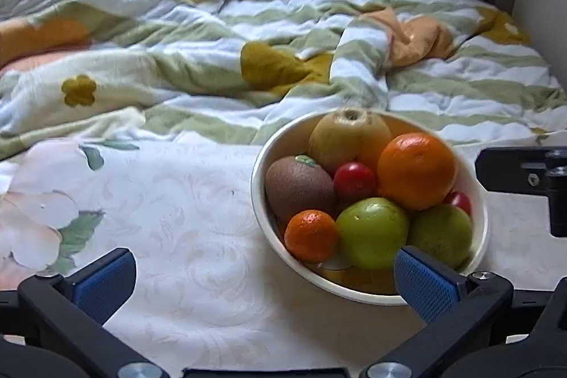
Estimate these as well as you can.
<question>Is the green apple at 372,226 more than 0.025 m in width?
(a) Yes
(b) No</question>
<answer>(a) Yes</answer>
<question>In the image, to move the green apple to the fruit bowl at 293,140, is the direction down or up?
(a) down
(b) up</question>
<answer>(b) up</answer>
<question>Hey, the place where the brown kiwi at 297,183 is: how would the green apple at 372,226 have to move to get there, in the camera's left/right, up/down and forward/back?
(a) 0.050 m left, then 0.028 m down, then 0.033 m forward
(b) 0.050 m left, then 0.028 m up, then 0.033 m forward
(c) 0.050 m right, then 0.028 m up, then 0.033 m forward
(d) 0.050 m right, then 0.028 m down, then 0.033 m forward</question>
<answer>(b) 0.050 m left, then 0.028 m up, then 0.033 m forward</answer>
